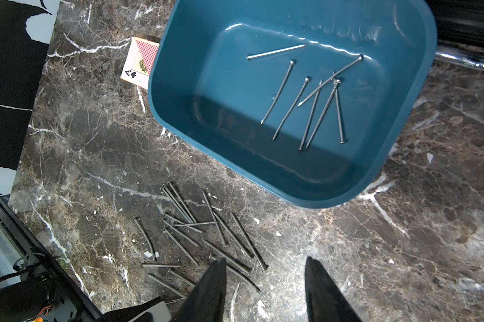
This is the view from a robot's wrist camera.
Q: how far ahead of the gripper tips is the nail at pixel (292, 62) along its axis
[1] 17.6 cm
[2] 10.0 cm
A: 1
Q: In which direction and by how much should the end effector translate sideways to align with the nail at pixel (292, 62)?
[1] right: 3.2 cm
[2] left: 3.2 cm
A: 1
